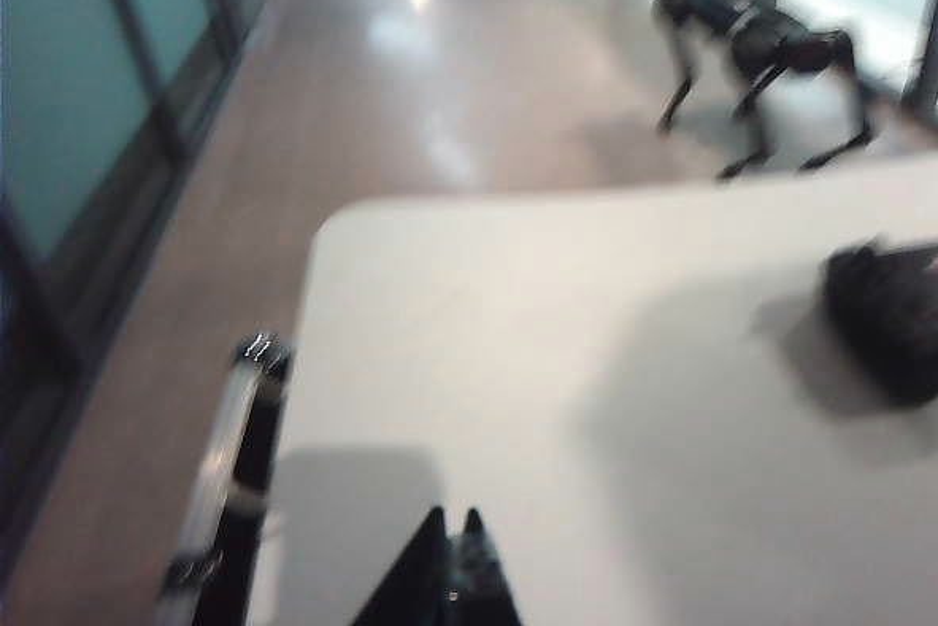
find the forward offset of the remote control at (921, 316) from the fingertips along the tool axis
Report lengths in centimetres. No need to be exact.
around 27 centimetres

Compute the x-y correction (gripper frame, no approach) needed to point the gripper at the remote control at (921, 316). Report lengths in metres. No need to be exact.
0.23 metres to the right; 0.15 metres down

